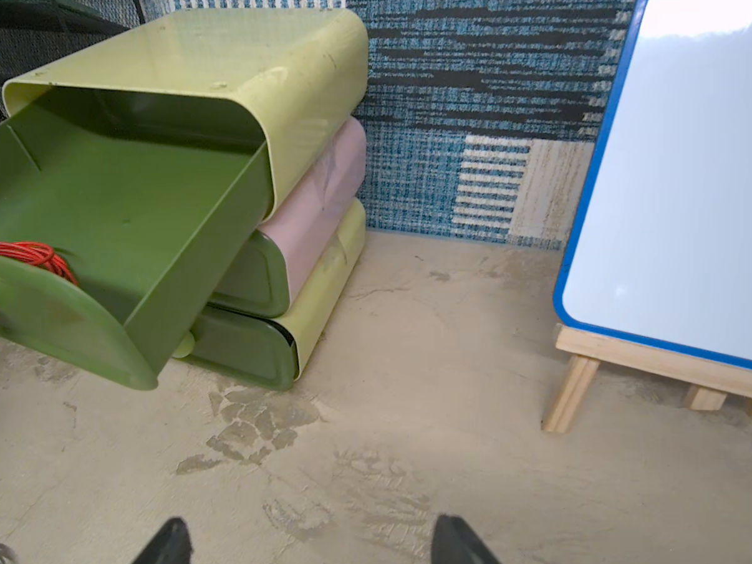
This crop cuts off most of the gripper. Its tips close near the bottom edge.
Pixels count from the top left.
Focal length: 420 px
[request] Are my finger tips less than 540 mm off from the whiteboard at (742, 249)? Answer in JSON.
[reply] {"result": true}
